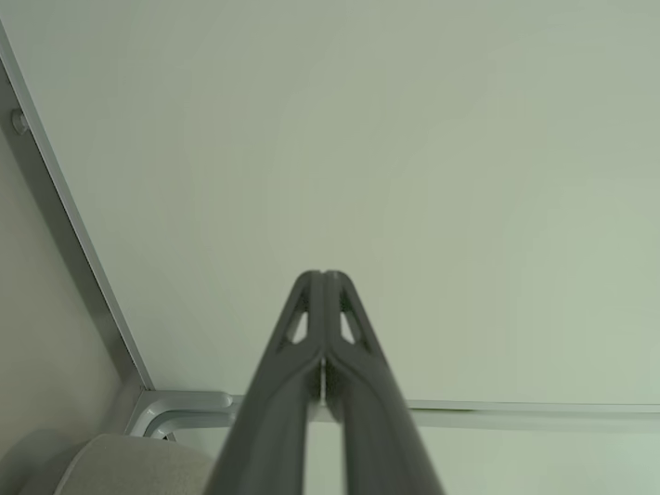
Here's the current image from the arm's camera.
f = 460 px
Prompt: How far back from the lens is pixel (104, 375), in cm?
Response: 82.6

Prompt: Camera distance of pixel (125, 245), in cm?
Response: 67.8

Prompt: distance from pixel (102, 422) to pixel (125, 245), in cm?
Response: 37.7

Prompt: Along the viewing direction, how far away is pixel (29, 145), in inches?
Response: 25.7

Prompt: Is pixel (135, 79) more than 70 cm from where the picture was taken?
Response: No

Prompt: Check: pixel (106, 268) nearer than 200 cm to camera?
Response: Yes

